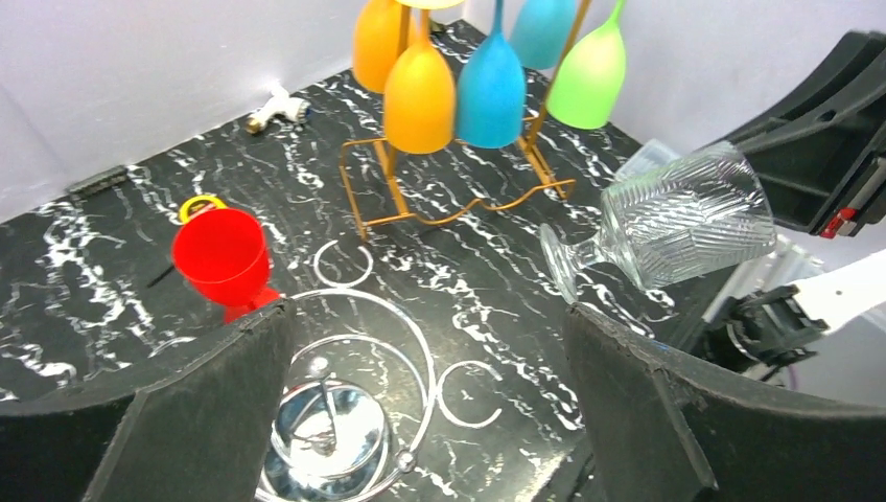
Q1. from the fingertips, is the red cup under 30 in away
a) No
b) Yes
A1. b) Yes

